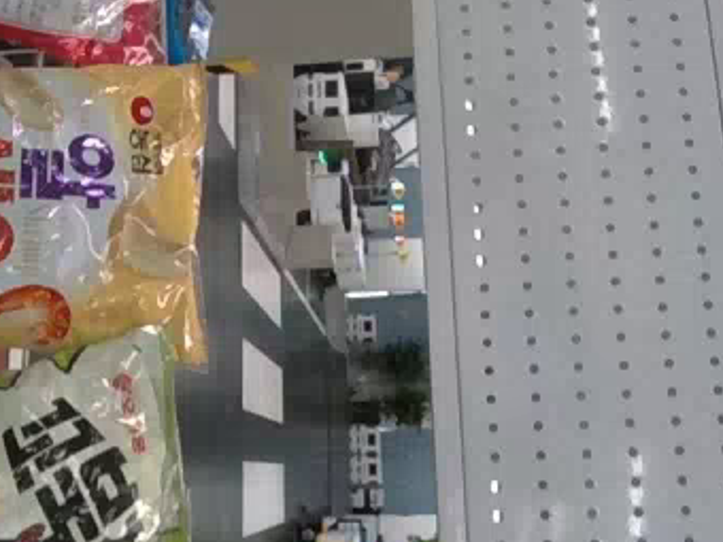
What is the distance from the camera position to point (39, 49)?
0.504 m

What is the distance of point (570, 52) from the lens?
514 mm

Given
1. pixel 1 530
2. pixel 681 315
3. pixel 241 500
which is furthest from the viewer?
pixel 241 500

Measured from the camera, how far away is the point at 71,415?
1.414 ft

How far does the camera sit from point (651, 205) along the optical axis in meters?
0.496

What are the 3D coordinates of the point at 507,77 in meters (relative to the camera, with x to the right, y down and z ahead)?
(0.087, -0.116, 0.512)

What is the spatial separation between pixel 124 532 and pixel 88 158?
8.12 inches

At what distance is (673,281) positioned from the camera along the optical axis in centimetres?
48.7

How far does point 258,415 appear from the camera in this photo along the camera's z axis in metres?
6.216

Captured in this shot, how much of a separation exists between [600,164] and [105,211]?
286 millimetres

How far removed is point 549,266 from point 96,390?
0.263 meters

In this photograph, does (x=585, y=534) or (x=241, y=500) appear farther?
(x=241, y=500)

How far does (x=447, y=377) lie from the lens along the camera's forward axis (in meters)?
0.478

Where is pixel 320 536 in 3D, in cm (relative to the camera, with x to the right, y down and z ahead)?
(-35.9, 227.1, 710.3)

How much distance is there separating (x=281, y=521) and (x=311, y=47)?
4.988m

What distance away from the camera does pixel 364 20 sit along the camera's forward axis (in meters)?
2.342

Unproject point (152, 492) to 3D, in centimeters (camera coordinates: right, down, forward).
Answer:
(-11.4, 12.1, 44.9)

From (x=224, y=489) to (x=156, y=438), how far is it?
5031 millimetres

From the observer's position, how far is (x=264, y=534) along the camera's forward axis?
612.9 cm

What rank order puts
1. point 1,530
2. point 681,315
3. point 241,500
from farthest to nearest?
point 241,500
point 681,315
point 1,530

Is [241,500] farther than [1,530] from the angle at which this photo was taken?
Yes

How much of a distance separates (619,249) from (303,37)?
6.794 ft
